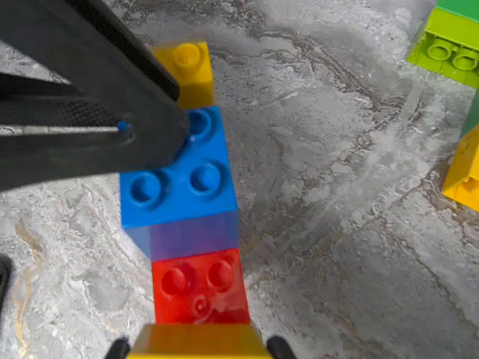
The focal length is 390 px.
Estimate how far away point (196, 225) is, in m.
0.107
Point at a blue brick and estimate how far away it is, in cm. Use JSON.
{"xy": [178, 200], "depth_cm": 10.4}
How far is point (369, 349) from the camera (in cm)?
20.7
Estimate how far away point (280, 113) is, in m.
0.263
